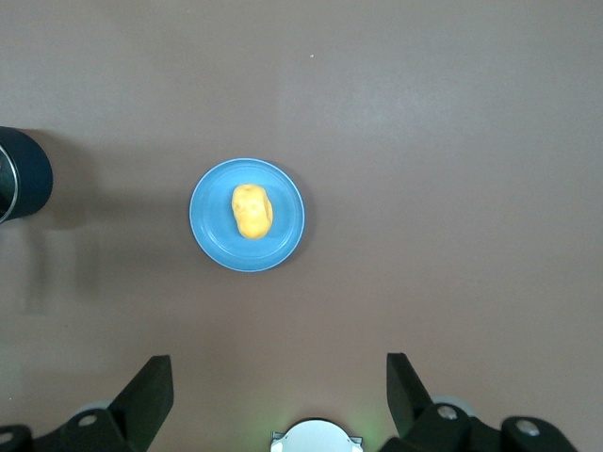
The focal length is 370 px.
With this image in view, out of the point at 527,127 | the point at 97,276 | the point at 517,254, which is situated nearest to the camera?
the point at 527,127

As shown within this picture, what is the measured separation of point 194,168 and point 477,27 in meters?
0.510

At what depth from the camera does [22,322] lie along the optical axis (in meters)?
0.716

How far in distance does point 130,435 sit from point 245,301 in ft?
1.886

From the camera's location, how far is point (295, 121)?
607 mm

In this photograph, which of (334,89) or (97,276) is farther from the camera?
(97,276)

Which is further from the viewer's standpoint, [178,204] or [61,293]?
[61,293]

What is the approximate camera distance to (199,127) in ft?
2.025

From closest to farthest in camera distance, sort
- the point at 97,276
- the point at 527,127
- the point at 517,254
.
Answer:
the point at 527,127 → the point at 517,254 → the point at 97,276

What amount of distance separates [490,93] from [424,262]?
298mm

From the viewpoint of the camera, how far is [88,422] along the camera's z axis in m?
0.101

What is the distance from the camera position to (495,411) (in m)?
0.708

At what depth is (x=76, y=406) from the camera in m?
0.753

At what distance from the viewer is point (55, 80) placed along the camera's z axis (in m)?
0.611

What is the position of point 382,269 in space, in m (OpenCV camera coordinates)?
(0.142, 0.076, 0.655)

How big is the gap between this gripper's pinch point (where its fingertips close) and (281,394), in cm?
62.2

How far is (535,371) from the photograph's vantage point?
0.685 m

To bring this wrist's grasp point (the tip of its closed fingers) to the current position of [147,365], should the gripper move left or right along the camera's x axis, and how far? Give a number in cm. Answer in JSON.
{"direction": "left", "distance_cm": 4.8}

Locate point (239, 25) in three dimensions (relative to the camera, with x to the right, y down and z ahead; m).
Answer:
(-0.103, -0.323, 0.579)

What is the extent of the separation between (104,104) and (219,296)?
0.389 m

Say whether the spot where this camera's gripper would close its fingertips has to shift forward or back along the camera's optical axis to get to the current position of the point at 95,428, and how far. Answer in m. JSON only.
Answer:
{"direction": "back", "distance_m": 0.065}

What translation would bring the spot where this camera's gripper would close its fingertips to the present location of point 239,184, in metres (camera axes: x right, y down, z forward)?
(-0.099, -0.134, 0.464)

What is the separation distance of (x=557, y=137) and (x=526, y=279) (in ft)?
0.808

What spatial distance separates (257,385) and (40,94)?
65.8 cm

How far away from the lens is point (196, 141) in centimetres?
62.3

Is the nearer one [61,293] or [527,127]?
[527,127]

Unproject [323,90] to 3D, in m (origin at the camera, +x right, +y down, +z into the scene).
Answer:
(0.032, -0.223, 0.594)
